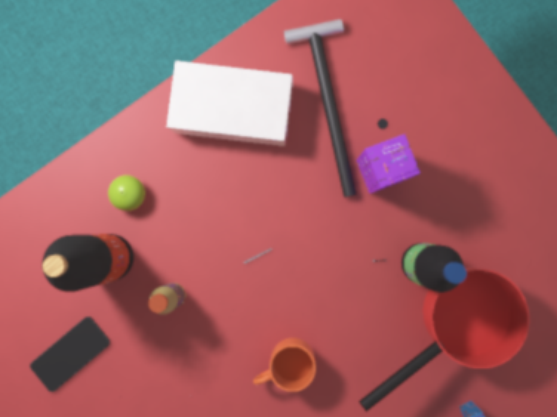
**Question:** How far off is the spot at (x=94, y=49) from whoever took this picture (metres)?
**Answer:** 2.10 meters

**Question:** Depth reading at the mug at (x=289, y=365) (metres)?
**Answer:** 1.34 meters

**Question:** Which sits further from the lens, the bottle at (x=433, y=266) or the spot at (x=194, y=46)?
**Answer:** the spot at (x=194, y=46)

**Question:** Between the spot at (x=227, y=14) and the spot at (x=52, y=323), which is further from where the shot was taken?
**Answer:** the spot at (x=227, y=14)

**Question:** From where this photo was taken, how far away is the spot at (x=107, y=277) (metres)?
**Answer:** 1.21 meters

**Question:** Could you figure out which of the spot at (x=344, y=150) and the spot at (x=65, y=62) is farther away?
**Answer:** the spot at (x=65, y=62)

